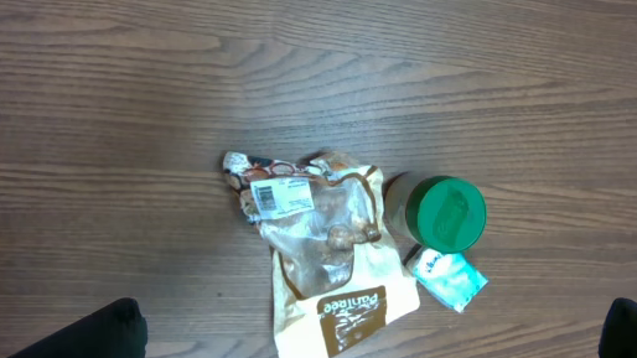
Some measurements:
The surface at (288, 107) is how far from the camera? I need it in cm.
Roughly 38.7 centimetres from the viewpoint.
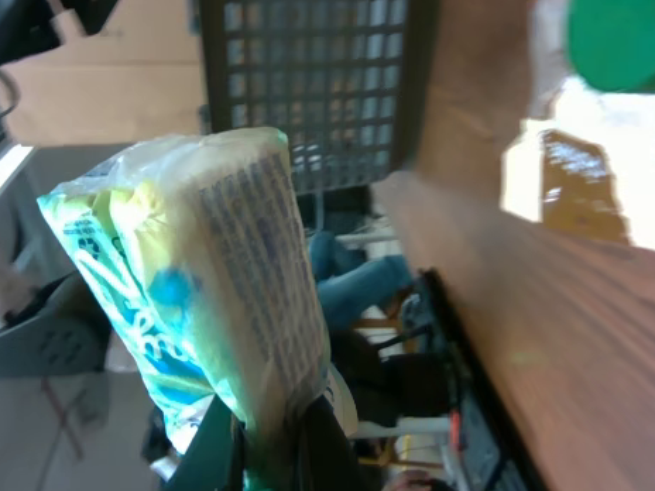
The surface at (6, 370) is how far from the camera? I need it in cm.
Roughly 35.5 centimetres from the viewpoint.
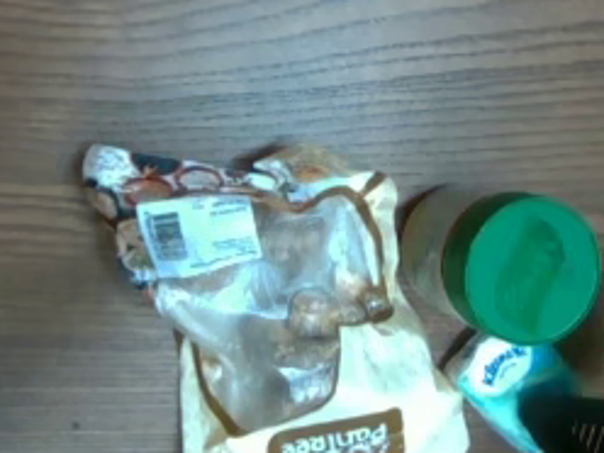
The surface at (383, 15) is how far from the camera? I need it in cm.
Roughly 39.8 centimetres from the viewpoint.
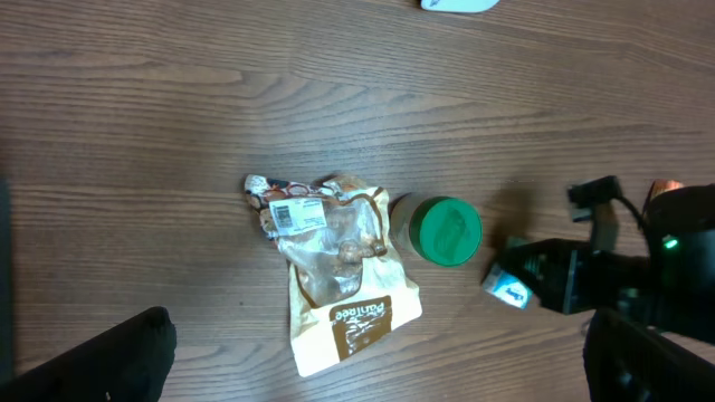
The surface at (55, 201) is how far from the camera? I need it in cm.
Roughly 33.4 centimetres from the viewpoint.
